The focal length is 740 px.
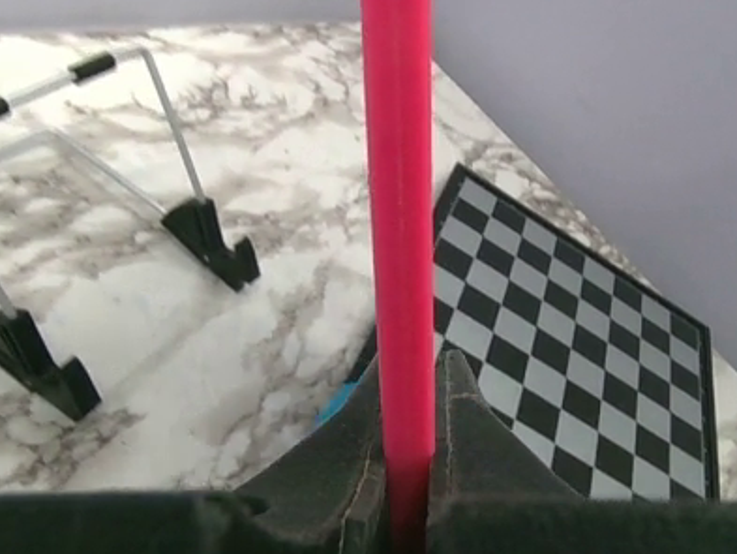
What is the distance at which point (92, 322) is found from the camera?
1.509 feet

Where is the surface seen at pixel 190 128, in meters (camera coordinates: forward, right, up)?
(0.614, -0.142, 0.120)

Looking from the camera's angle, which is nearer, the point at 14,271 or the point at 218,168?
the point at 14,271

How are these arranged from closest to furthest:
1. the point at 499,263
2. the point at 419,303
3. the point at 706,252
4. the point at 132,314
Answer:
the point at 419,303 → the point at 132,314 → the point at 499,263 → the point at 706,252

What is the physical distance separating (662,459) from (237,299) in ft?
1.168

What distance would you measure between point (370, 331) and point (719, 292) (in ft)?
1.521

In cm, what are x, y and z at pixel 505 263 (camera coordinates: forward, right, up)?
(64.8, 12.3, 1.2)

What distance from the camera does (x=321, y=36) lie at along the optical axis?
80.7cm

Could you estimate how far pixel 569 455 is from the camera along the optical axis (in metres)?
0.528

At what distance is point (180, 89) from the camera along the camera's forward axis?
2.100 ft

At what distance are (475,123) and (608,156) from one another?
16.1 cm

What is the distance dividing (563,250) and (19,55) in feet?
1.607

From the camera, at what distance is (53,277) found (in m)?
0.468

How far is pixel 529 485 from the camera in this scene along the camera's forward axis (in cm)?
7.9

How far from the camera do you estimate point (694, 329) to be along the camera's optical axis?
723 millimetres

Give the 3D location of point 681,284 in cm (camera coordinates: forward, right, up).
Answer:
(81.7, 36.3, -0.9)

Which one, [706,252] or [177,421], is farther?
[706,252]

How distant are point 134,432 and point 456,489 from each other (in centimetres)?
37.8

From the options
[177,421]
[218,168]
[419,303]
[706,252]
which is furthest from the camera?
[706,252]

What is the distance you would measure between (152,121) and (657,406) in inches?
18.90

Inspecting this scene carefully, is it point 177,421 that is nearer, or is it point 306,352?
point 177,421

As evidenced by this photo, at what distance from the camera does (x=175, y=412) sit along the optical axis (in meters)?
0.444

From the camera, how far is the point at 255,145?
636mm
